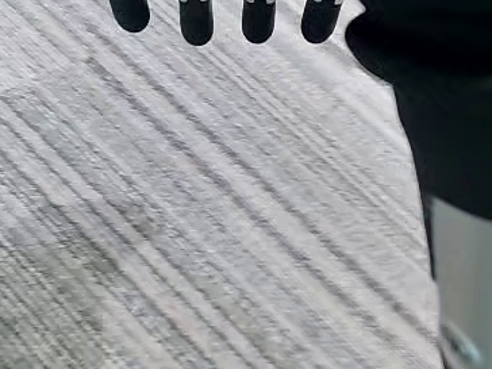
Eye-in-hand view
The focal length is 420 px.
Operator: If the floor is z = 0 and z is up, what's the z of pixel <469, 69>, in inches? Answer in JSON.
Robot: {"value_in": 10.7}
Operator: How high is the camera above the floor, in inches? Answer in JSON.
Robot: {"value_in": 11.3}
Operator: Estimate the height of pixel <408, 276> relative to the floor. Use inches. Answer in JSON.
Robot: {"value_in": 0.0}
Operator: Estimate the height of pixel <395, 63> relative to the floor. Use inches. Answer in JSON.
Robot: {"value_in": 10.4}
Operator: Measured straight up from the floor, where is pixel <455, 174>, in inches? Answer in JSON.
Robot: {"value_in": 10.1}
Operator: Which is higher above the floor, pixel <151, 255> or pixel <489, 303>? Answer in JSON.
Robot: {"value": "pixel <489, 303>"}
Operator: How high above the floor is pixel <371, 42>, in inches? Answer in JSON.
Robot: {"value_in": 10.4}
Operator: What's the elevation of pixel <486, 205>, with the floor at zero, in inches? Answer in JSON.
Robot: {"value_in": 10.1}
